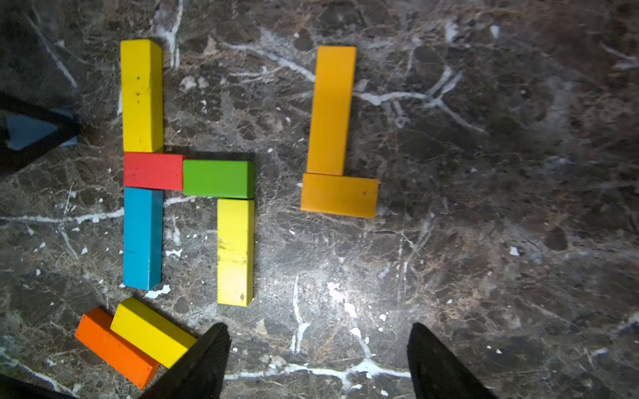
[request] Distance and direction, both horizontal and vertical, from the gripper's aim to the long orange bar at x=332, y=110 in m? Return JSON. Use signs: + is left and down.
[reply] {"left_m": -0.011, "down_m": -0.070}
